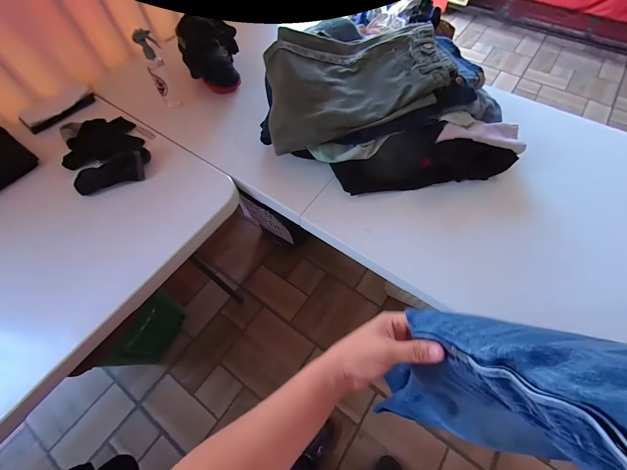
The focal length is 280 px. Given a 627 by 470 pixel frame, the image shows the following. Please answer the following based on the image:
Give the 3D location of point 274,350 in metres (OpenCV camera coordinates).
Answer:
(-0.158, 0.474, 1.159)

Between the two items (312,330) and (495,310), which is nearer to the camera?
(495,310)

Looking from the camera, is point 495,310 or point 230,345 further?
point 230,345

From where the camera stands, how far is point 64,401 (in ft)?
3.41

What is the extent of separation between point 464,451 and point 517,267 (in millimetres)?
788

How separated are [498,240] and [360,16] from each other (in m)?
1.02

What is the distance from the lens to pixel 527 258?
707mm

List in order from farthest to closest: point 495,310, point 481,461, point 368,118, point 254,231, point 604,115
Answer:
1. point 604,115
2. point 254,231
3. point 481,461
4. point 495,310
5. point 368,118

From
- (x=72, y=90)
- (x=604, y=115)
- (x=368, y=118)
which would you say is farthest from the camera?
(x=604, y=115)

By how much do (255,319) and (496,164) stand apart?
1.03 m

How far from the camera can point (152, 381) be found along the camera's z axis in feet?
4.04

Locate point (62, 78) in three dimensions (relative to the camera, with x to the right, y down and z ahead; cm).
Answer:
(-79.5, -49.5, 89.6)

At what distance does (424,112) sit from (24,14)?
1.10 metres

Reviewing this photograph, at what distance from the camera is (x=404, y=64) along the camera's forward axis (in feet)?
2.18

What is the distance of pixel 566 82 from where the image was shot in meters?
2.06

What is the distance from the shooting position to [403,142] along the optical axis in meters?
0.69

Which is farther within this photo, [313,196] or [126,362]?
[126,362]

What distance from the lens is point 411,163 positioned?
27.57 inches

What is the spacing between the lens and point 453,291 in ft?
2.48

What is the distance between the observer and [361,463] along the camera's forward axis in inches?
39.96

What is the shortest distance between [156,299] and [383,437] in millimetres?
982

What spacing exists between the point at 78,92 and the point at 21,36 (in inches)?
6.68

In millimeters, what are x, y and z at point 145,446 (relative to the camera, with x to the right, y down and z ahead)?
(-611, 768, 1024)
